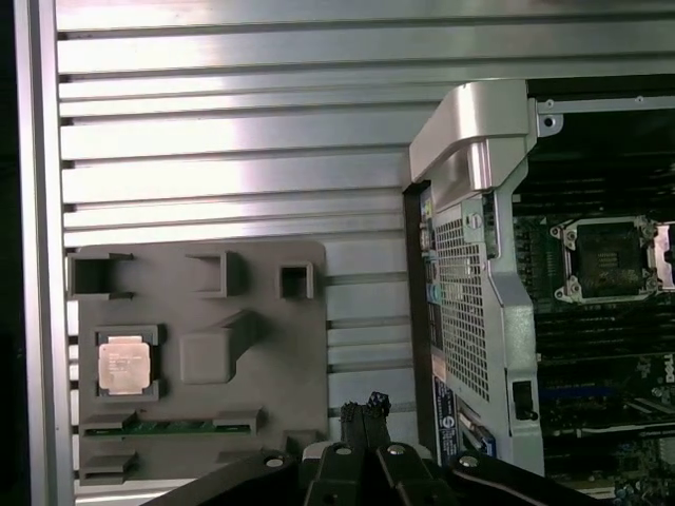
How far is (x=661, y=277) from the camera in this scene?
0.36m

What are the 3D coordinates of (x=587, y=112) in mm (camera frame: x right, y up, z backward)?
(134, 78, -220)

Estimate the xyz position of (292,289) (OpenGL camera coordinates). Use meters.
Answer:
(-0.038, -0.027, -0.364)

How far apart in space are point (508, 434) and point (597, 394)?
0.19 meters

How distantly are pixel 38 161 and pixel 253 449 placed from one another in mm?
325

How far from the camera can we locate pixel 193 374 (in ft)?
0.76

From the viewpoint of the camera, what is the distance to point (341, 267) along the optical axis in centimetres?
38.3

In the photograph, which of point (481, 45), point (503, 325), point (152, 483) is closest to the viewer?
point (503, 325)

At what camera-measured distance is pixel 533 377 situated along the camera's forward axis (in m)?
0.21

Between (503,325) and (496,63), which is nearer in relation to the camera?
(503,325)

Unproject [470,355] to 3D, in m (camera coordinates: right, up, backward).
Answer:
(0.086, -0.062, -0.267)

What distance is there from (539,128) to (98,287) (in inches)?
14.08

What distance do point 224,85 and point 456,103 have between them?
0.24 metres

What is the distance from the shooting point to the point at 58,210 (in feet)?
1.23

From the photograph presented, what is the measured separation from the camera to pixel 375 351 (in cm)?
38.2

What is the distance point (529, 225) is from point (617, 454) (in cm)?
21.8

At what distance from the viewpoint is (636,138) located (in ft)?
0.99

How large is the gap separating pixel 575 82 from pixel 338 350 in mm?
270

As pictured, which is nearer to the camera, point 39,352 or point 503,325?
point 503,325

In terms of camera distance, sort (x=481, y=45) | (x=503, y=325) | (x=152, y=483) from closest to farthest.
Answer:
(x=503, y=325)
(x=152, y=483)
(x=481, y=45)

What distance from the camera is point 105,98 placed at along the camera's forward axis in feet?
1.25

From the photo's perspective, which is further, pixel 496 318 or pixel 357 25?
pixel 357 25

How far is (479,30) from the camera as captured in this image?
1.283 feet
